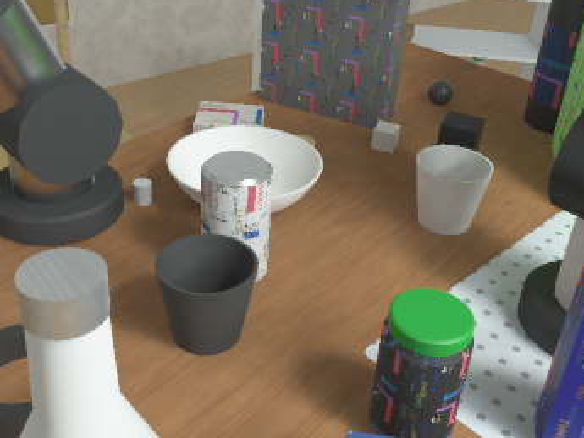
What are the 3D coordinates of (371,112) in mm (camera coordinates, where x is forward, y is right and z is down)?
(1044, 112, -151)

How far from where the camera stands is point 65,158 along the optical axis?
2.420 feet

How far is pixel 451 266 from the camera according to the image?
0.789 meters

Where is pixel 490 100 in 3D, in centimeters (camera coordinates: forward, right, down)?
(117.2, 31.6, -19.0)

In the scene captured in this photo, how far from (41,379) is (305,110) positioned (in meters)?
0.856

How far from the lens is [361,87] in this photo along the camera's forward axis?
1031 millimetres

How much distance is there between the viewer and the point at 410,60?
1.301 m

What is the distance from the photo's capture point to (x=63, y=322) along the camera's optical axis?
0.825 ft

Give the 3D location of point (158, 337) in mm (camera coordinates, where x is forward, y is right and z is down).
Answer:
(673, -118, 105)

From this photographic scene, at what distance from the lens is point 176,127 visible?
1.021m

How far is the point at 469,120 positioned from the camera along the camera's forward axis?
2.885 feet

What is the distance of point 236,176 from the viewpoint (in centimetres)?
67.6

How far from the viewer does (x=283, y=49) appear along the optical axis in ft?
3.466

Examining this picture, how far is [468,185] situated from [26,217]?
455 millimetres
